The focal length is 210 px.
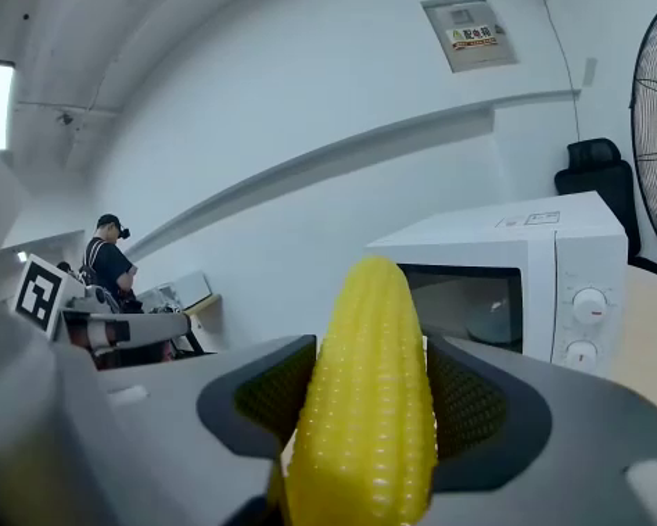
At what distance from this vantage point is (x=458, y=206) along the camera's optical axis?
3.416 feet

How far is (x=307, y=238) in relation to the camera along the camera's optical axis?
143.8 cm

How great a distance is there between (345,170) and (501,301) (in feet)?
3.876

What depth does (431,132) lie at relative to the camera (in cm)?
96.5

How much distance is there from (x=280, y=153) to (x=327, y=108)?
1.252 ft

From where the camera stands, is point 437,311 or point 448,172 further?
point 448,172

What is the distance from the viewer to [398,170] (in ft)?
3.619

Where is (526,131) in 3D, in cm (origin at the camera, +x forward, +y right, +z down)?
(68.2, 105.7, -71.3)

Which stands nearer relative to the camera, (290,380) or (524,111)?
(290,380)

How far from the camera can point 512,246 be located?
0.183m

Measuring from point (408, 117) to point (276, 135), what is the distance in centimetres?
77.9

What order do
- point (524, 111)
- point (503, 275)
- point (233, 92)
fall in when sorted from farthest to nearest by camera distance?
point (233, 92) → point (524, 111) → point (503, 275)

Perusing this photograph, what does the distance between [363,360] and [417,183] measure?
1.230 metres

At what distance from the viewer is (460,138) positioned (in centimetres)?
91.2

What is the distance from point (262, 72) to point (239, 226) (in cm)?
110.9

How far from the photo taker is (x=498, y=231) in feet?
0.731

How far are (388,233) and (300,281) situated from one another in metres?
0.731

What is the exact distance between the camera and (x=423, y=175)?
1.061m

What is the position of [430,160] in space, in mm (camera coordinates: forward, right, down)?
(1019, 576, -595)

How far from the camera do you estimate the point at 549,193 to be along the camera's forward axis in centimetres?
72.8

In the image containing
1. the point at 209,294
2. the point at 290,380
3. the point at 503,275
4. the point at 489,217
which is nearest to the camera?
the point at 290,380

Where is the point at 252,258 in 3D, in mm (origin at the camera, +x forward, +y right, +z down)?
(1654, -595, -26)

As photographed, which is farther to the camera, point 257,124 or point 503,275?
point 257,124
